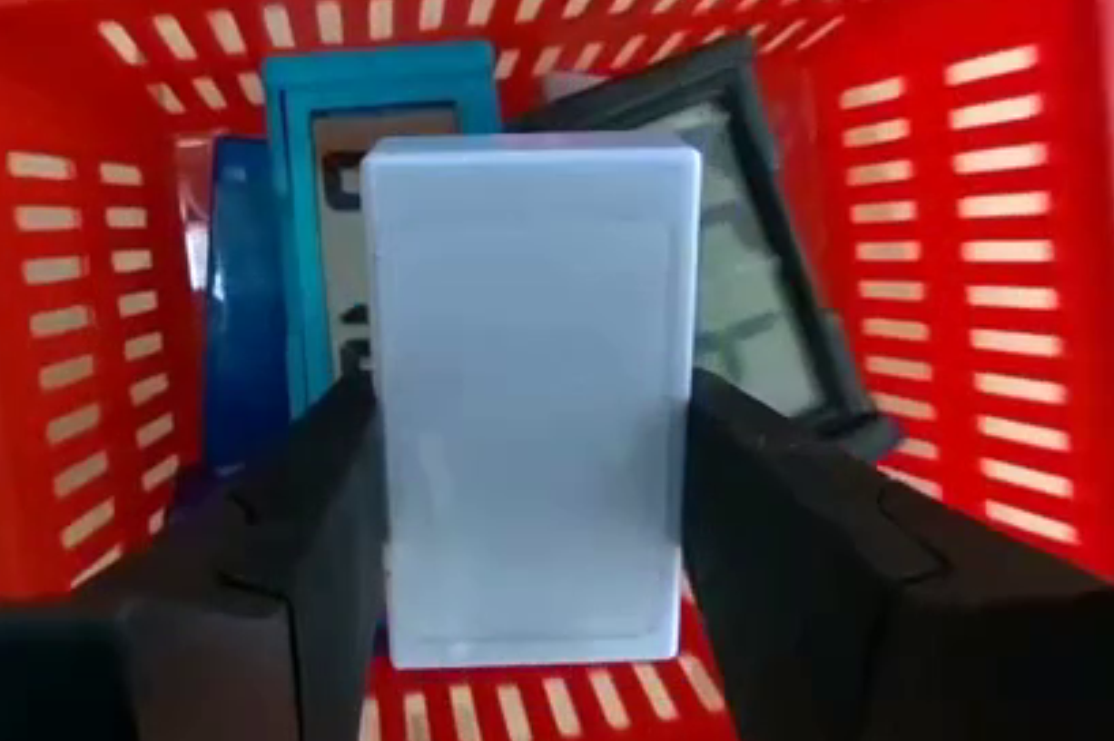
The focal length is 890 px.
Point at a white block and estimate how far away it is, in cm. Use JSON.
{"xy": [532, 230], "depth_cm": 8.9}
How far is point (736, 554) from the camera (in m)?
0.083
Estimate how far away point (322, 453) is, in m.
0.081
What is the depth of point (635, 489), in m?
0.097
